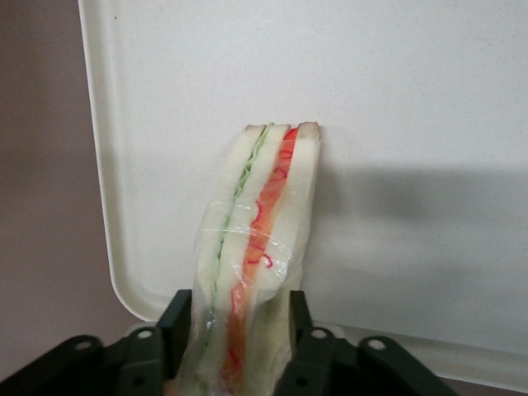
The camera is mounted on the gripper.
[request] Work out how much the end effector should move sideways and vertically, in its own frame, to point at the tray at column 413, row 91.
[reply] The gripper should go 9.4 cm to the right and 11.0 cm up.
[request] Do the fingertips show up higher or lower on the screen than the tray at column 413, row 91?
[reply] In the picture, the fingertips appear lower than the tray at column 413, row 91.
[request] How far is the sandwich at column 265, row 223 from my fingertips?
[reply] Around 4.5 cm to the sandwich at column 265, row 223.
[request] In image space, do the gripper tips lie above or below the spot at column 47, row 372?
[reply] The gripper tips appear above the spot at column 47, row 372 in the shot.
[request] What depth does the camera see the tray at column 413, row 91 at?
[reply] Roughly 17.6 cm.
